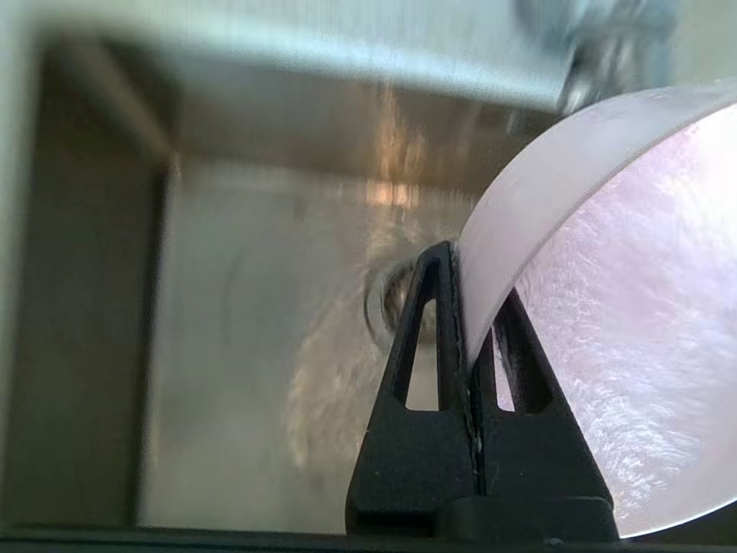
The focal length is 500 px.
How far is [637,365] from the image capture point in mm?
170

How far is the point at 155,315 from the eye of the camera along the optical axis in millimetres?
433

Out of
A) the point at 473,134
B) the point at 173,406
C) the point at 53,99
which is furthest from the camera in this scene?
the point at 173,406

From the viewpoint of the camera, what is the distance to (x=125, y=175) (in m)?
0.35

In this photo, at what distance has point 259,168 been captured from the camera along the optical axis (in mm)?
444

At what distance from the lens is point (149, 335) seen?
1.411 ft

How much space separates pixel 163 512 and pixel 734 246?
1.544 ft

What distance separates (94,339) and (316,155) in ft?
0.68

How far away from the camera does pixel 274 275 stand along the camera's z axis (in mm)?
456

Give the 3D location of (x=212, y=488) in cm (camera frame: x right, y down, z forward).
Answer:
(-13.8, 18.8, 45.0)

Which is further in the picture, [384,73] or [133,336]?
[133,336]

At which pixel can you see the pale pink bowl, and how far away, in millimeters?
[680,307], 165 millimeters

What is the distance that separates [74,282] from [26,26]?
124 millimetres

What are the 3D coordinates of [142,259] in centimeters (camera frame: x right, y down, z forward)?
(-17.6, -1.3, 40.5)

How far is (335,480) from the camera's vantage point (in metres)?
0.47

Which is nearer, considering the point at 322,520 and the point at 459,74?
the point at 459,74

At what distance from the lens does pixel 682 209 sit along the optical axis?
0.15 meters
